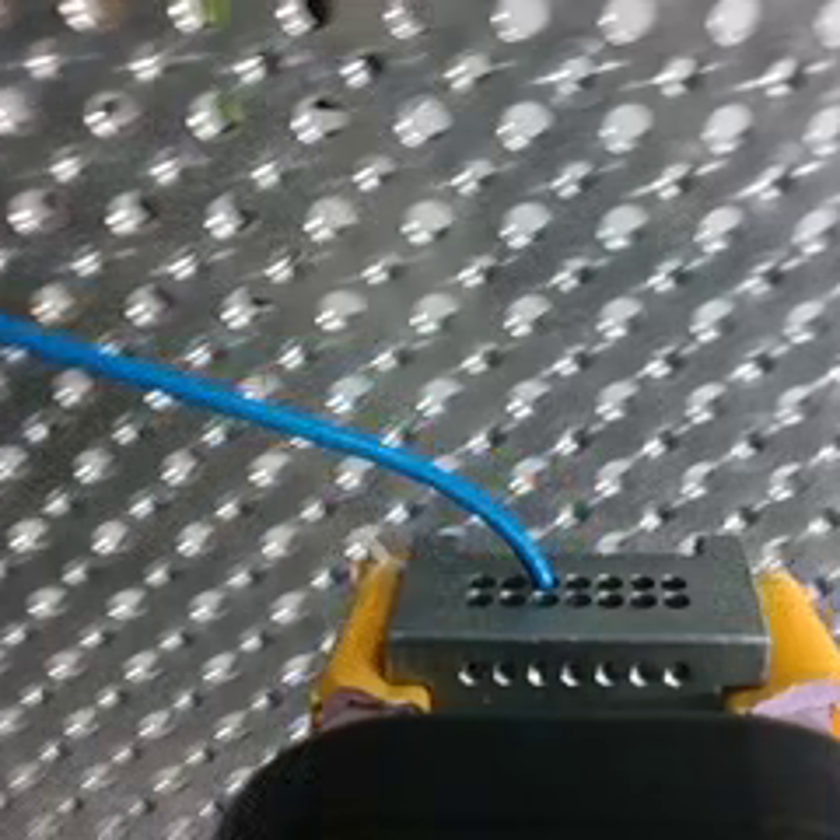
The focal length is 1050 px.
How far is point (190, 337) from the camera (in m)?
0.221
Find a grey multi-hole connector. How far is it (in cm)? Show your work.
Position in the image: (645, 638)
Edge pixels: (390, 624), (764, 624)
Span in pixels = 764 − 390 = 374 px
Actual span ≈ 3.6 cm
Depth = focal length × actual span / span in pixels = 1050 × 3.6 / 374 = 10.1 cm
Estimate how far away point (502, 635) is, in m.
0.100
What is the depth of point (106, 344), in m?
0.222
